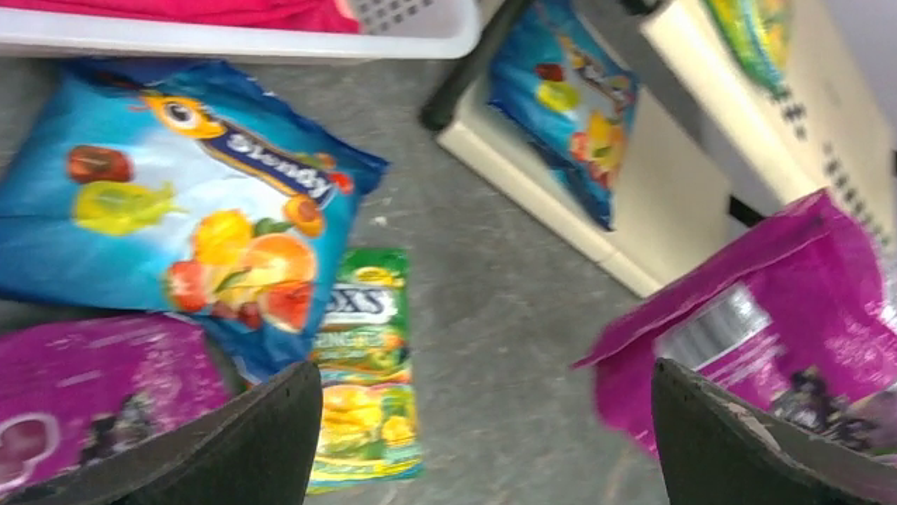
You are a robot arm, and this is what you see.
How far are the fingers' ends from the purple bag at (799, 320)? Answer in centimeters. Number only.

14.2

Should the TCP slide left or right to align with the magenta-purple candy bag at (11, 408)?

left

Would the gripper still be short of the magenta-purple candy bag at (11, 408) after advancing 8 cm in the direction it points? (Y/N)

N.

